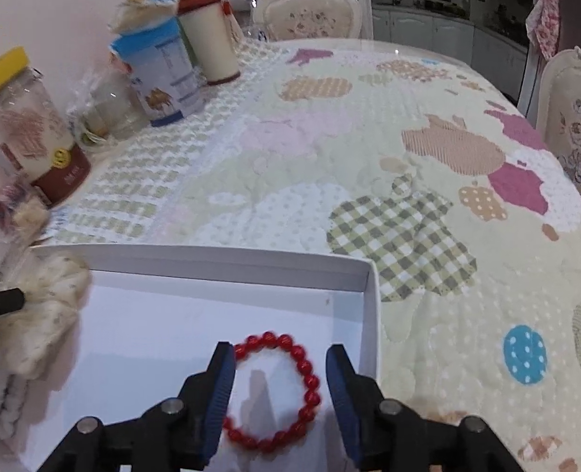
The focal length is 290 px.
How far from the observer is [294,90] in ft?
1.326

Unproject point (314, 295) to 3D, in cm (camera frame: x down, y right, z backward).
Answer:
(3.7, 1.5, -17.8)

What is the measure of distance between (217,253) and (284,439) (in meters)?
0.116

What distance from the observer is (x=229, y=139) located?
32.7cm

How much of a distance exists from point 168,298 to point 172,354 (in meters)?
0.044

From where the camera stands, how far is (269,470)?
0.366 ft

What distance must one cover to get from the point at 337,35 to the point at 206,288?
4.388 ft

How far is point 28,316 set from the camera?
155 mm

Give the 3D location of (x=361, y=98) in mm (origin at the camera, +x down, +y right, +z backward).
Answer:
(-194, 98, -364)

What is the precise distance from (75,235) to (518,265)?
1.421ft

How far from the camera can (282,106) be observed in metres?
0.369

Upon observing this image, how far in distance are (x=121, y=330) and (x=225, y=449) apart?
115mm

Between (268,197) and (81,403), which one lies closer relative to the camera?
(81,403)

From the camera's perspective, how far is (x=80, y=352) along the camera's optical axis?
0.552ft

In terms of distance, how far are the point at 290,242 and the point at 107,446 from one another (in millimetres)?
175

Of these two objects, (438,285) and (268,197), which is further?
(268,197)

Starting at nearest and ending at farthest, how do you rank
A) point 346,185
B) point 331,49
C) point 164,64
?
point 346,185 → point 164,64 → point 331,49

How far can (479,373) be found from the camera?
0.130 meters

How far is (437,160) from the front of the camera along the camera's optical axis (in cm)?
25.8

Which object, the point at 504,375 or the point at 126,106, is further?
the point at 126,106

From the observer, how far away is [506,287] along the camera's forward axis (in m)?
0.162

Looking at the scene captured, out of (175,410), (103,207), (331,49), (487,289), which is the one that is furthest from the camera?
(331,49)

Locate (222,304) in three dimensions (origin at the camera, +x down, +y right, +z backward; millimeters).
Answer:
(44, -45, -182)
